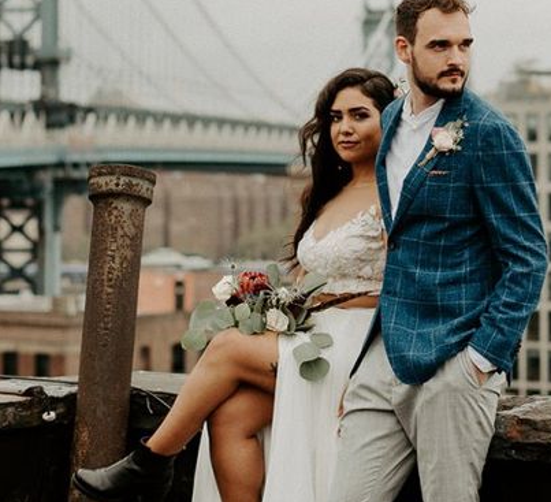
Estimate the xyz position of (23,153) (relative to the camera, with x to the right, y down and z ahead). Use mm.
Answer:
(-7603, -2921, 44816)

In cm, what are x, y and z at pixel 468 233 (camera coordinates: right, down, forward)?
(43, -4, 326)

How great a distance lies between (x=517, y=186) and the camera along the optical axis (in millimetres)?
3224

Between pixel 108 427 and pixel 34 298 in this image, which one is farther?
pixel 34 298

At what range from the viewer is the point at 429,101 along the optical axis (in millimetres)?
3354

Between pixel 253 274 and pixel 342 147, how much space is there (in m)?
0.39

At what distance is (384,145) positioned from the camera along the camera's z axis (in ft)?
11.2

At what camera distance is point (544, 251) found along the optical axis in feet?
10.5

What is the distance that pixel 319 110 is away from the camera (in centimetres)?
373

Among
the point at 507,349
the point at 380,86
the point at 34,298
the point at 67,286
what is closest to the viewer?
the point at 507,349

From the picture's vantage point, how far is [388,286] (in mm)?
3313

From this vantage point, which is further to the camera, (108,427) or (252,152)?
(252,152)

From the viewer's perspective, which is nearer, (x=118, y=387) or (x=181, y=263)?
(x=118, y=387)

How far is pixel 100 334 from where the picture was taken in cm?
387

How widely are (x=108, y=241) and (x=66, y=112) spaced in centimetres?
4749

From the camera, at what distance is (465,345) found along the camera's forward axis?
3.18m

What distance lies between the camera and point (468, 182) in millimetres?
3246

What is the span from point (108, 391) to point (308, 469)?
699 mm

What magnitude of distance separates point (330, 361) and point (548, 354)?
65.5 meters

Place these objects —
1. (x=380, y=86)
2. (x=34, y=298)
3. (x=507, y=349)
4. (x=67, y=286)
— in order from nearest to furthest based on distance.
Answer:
(x=507, y=349), (x=380, y=86), (x=34, y=298), (x=67, y=286)

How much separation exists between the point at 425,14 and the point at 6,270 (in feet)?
177

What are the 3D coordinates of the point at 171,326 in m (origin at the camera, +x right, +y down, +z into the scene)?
(-3.21, 2.33, 45.09)

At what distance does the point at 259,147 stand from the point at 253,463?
46.9 m
